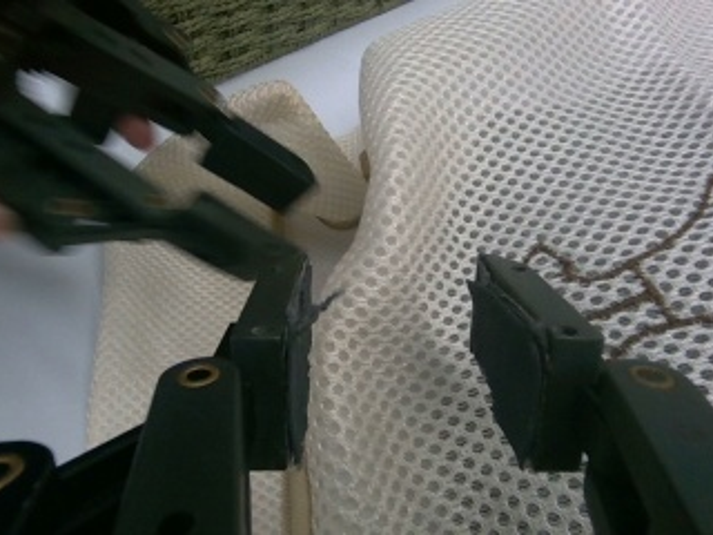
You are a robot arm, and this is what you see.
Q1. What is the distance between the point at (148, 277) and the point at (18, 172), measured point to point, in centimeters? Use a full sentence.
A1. Measured point to point, the point at (148, 277) and the point at (18, 172) are 9.0 cm apart.

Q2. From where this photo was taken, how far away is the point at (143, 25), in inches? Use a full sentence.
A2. The z-distance from the camera to the point at (143, 25) is 5.9 in.

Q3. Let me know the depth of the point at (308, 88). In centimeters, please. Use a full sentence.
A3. Looking through the camera, the point at (308, 88) is about 30.6 cm away.

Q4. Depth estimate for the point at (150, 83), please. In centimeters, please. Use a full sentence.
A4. Looking through the camera, the point at (150, 83) is about 14.1 cm away.

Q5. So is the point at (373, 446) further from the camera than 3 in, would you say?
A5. yep

